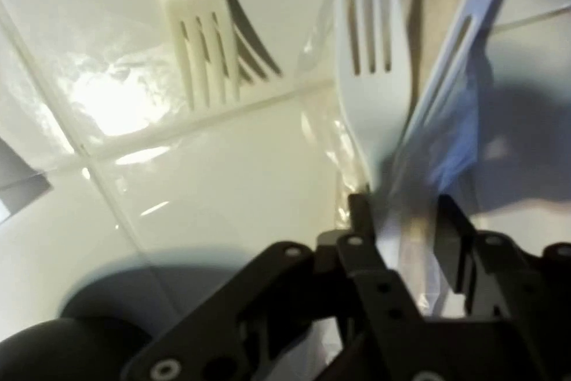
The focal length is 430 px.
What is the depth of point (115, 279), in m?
0.222
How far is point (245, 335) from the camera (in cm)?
9.3
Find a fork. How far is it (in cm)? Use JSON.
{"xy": [373, 66], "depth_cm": 15.1}
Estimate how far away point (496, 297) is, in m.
0.099
